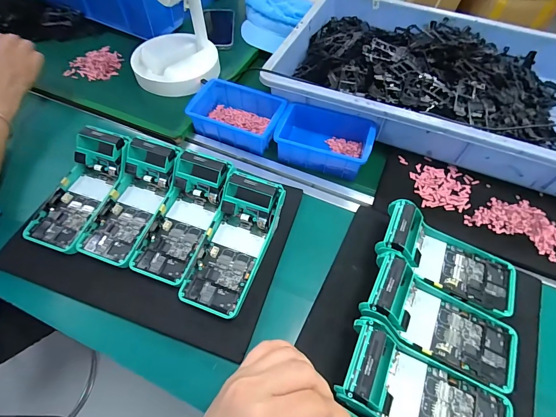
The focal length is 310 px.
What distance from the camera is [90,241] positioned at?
0.388 metres

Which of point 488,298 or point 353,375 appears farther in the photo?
point 488,298

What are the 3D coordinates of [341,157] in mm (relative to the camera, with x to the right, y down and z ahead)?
(95, -76, 462)

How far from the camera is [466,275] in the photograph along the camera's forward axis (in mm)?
387

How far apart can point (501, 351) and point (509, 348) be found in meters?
0.011

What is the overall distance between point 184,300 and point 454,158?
17.36 inches

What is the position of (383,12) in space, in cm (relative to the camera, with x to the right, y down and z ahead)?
(21.6, -40.2, 63.4)

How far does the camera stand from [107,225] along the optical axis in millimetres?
404

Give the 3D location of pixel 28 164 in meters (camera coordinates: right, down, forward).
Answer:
(-0.375, -0.066, 0.466)

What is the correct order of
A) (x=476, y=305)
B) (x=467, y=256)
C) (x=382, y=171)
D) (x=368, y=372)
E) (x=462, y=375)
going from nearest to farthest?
(x=368, y=372)
(x=462, y=375)
(x=476, y=305)
(x=467, y=256)
(x=382, y=171)

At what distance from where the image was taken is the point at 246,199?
1.403ft

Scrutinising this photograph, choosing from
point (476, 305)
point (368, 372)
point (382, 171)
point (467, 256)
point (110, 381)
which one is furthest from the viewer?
point (110, 381)

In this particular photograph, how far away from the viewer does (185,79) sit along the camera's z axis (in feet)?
1.789

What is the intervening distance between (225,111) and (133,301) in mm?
340

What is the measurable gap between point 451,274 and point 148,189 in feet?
1.370

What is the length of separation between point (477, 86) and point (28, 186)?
27.86 inches

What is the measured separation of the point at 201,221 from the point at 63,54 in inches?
18.64

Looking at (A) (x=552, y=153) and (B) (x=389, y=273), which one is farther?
(A) (x=552, y=153)

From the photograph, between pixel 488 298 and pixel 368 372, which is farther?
pixel 488 298

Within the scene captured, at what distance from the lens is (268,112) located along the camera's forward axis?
53.5 cm

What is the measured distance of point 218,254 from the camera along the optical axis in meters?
0.389

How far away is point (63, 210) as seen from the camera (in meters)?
0.408

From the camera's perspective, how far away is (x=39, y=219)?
0.398 metres
